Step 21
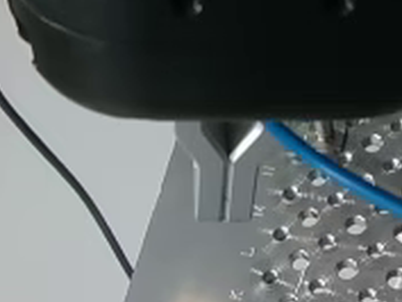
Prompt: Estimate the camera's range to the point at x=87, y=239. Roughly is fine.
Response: 1.10m

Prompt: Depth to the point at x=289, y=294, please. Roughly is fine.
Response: 0.29m

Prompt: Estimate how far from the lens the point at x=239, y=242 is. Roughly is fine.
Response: 0.31m

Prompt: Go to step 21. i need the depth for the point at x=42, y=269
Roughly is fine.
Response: 1.10m

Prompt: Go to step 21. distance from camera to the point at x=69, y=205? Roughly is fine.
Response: 1.14m

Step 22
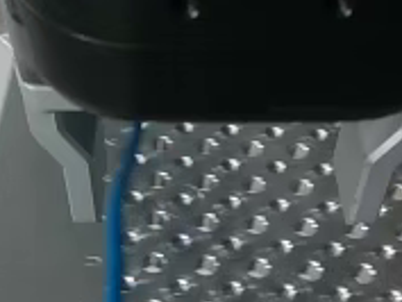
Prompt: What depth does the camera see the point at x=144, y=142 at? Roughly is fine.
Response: 0.30m

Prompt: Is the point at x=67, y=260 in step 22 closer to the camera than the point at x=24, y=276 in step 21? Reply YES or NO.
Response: YES

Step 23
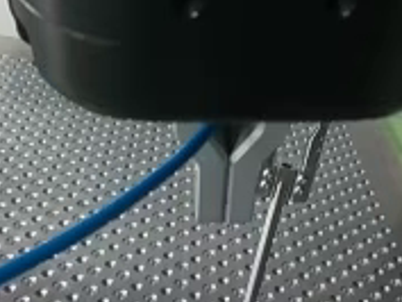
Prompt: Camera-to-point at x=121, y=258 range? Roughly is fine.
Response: 0.49m

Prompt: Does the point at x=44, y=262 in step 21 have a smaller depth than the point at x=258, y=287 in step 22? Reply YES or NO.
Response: NO

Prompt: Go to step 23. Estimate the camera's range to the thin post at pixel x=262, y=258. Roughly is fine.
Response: 0.40m

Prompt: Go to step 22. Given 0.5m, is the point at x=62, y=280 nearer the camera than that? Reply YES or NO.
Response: YES

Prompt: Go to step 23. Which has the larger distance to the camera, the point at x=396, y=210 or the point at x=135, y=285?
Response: the point at x=396, y=210

